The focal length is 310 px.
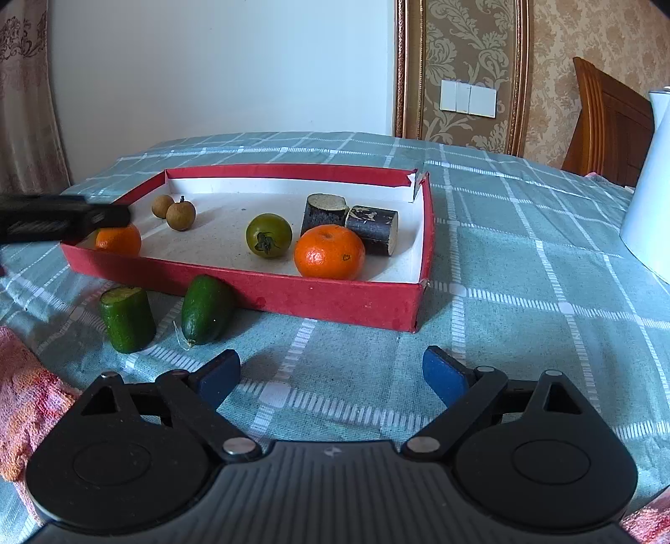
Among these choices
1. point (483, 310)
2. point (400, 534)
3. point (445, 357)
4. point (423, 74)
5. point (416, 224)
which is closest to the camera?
point (400, 534)

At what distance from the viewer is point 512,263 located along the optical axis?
23.3cm

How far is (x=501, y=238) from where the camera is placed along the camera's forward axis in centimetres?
26.7

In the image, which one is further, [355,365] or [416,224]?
[416,224]

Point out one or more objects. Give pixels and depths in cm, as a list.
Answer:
- table (524, 293): 20.3 cm

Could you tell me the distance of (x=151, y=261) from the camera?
0.184 m

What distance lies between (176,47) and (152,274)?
944mm

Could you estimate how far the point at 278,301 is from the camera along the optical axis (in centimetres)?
17.9

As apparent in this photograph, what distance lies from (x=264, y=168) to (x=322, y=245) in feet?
0.611

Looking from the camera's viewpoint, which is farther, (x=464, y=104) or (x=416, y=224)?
(x=464, y=104)

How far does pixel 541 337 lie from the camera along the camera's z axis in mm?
167

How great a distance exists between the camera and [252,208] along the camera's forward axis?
12.16 inches

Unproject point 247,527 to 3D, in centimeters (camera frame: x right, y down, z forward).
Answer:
(-1.3, 3.8, 3.5)

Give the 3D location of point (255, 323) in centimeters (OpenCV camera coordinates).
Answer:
(-4.6, 2.7, 18.5)

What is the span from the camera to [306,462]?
0.169 feet

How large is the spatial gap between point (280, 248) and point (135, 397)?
0.166 metres

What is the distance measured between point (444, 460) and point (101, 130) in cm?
129.4

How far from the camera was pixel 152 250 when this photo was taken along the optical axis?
25.2cm
